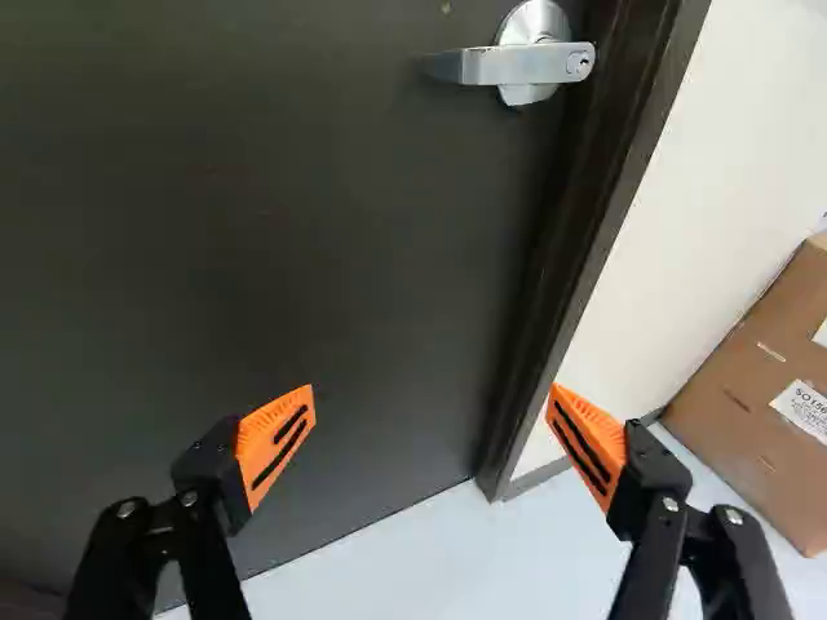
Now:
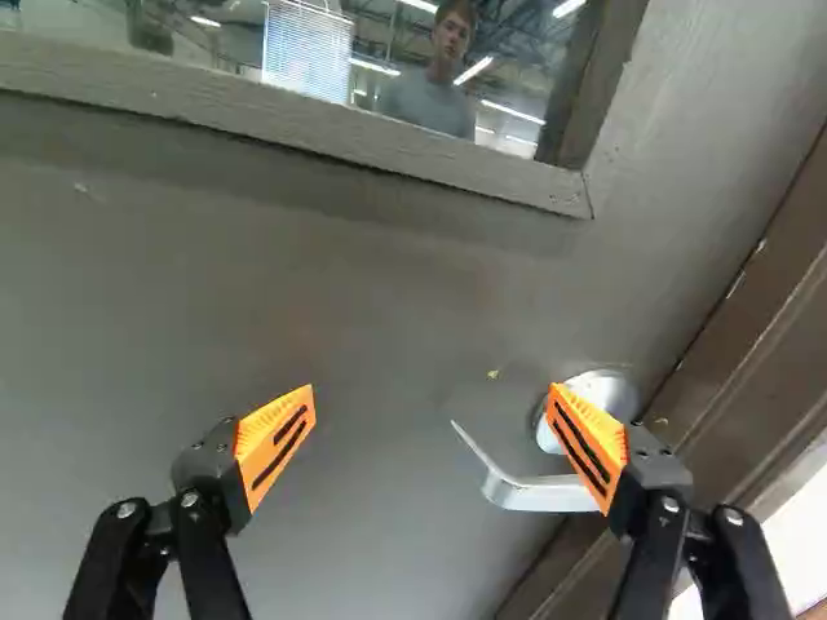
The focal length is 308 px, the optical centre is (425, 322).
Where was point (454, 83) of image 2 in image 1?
out of view
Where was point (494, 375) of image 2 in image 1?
[447, 9]
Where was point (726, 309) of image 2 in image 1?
out of view
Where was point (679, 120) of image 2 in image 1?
out of view
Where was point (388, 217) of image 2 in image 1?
out of view
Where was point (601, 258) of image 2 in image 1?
out of view
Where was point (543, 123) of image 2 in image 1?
out of view
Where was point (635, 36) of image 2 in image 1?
out of view
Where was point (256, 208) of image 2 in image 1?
out of view
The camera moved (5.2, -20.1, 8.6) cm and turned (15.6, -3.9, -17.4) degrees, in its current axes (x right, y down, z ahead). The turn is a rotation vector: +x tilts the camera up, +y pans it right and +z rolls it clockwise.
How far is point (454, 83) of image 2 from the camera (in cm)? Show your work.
In image 1: out of view, so can't triangulate
Depth: about 14.4 cm
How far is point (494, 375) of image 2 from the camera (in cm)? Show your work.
In image 1: (447, 9)
Lens distortion: small
With the camera's turn undone = (447, 9) rotated by (-15.6, 3.9, 17.4) degrees = (527, 160)
Shift in y = 160 - 375 = -215 px
Pixels from centre = 160 - 322 = -162 px
Depth = (focal length * move down - pixels from centre * move ahead) / shift = (308 * (-20.1) - (-162) * 8.6) / (-215) = (-6190.8 - (-1393.2)) / (-215) = -4797.6 / (-215) = 22.3 cm
